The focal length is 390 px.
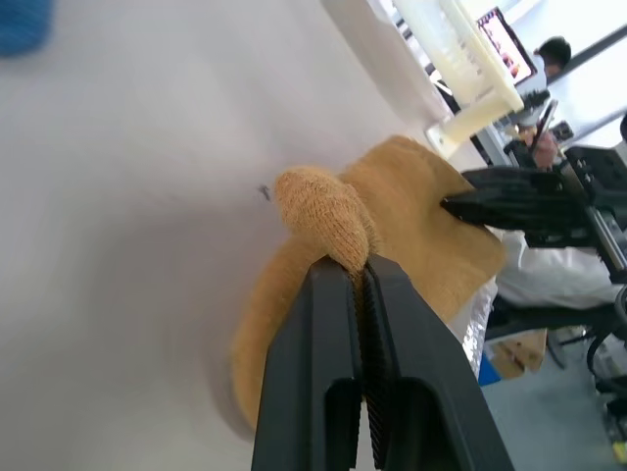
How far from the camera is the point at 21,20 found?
0.410 feet

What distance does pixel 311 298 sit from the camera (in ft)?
0.237

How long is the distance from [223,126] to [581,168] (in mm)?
187

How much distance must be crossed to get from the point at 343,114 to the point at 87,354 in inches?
9.81

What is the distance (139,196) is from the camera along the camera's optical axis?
137 mm

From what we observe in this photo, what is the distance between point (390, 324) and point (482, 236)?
0.542 ft

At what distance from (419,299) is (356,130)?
0.248 metres

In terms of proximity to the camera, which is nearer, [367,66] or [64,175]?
[64,175]

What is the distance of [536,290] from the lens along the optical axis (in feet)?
2.737

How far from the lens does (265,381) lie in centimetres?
6.1

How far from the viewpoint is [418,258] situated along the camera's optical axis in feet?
0.611

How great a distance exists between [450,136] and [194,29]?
0.376 metres

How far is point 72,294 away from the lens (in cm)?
10.7

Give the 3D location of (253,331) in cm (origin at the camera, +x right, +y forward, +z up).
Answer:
(-1.8, 11.8, -2.8)

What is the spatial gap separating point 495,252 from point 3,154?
8.49 inches

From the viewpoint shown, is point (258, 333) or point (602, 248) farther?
point (602, 248)

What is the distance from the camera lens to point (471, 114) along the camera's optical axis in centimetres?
47.7

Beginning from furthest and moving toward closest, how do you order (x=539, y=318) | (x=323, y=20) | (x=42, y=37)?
(x=539, y=318), (x=323, y=20), (x=42, y=37)

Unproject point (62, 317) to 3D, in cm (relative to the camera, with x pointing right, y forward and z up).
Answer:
(-6.7, 10.2, -2.1)

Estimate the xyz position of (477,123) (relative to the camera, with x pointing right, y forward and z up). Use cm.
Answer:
(20.7, 48.3, 14.6)

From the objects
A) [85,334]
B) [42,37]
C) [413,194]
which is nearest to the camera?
[85,334]

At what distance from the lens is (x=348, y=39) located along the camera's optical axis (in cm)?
40.6
